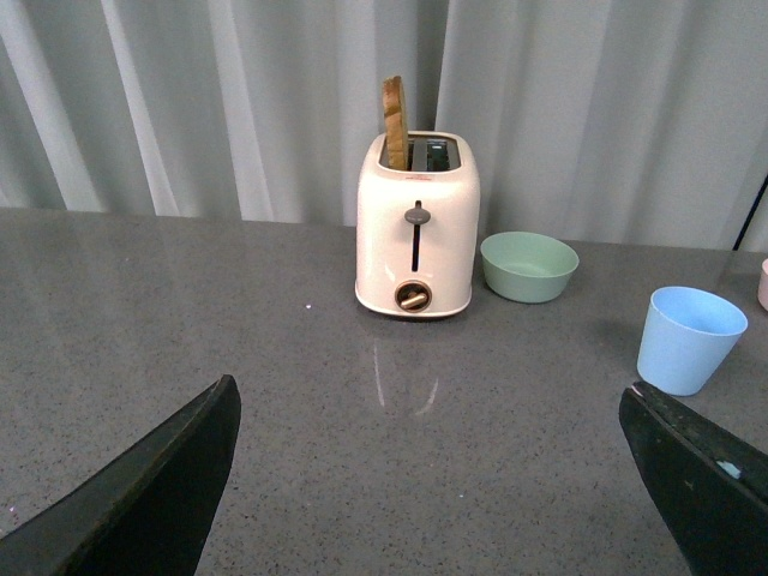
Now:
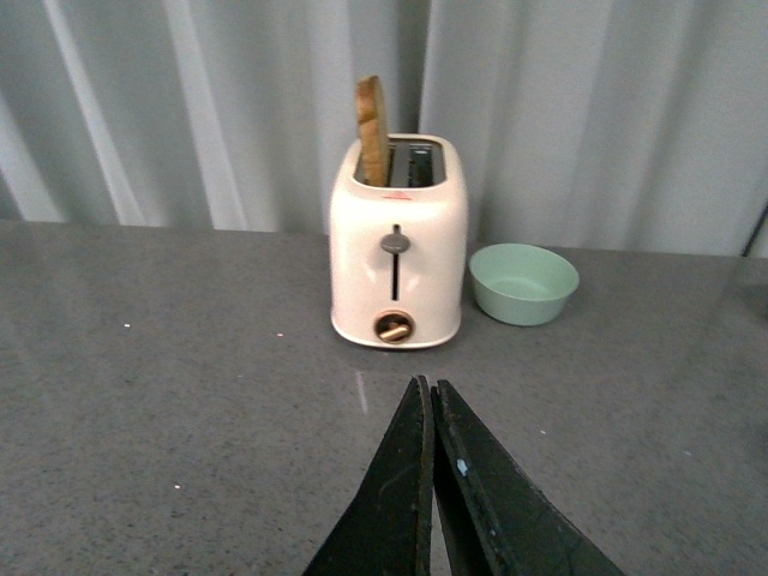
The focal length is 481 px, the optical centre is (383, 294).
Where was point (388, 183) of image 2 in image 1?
[409, 169]
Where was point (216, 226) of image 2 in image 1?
[245, 217]
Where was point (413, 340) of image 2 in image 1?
[430, 308]
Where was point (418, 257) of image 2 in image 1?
[436, 231]
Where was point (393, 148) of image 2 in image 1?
[411, 143]
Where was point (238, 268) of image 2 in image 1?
[266, 252]
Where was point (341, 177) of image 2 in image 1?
[367, 163]
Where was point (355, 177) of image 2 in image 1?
[380, 163]
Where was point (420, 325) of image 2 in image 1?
[437, 295]
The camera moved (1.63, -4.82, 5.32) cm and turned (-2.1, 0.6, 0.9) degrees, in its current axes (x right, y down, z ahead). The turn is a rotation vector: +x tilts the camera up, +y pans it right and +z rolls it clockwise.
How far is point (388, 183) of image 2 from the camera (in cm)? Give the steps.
In image 1: (409, 169)
Lens distortion: small
With the camera's turn undone = (409, 169) rotated by (2.1, -0.6, -0.9) degrees = (402, 150)
Parallax in y = 150 − 183 = -33 px
Pixels from centre = 150 − 294 = -144 px
Depth = (focal length × move down − pixels from centre × move ahead) / parallax = (481 × (-4.82) − (-144) × 5.32) / (-33) = (-2318.42 − (-766.08)) / (-33) = -1552.34 / (-33) = 47.0 cm
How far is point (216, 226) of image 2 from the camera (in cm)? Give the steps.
In image 1: (245, 217)
Lens distortion: small
With the camera's turn undone = (245, 217) rotated by (2.1, -0.6, -0.9) degrees = (237, 201)
Parallax in y = 201 − 226 = -25 px
Pixels from centre = 201 − 294 = -93 px
Depth = (focal length × move down − pixels from centre × move ahead) / parallax = (481 × (-4.82) − (-93) × 5.32) / (-25) = (-2318.42 − (-494.76)) / (-25) = -1823.66 / (-25) = 72.9 cm
